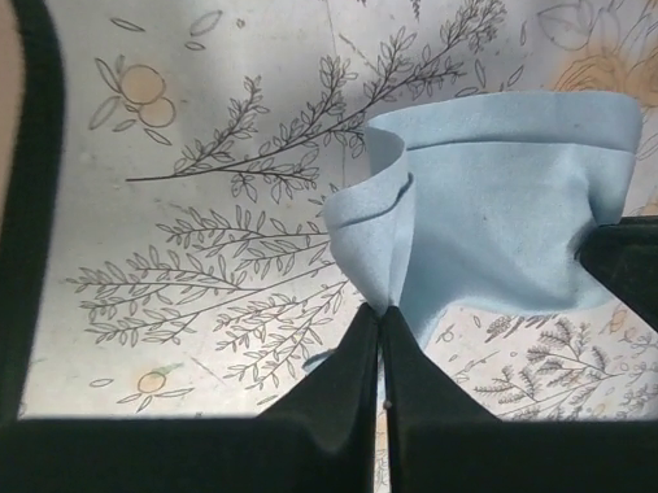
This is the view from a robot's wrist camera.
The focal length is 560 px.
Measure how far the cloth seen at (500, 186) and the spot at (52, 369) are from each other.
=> 13.7 centimeters
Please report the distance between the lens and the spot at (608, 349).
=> 28.4 centimeters
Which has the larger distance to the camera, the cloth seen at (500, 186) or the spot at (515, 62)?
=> the spot at (515, 62)
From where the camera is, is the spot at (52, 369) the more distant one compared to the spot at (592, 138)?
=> yep
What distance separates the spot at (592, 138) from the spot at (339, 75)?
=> 7.2 centimeters
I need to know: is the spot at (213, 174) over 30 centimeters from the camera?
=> nope
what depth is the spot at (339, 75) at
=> 16.0 centimeters
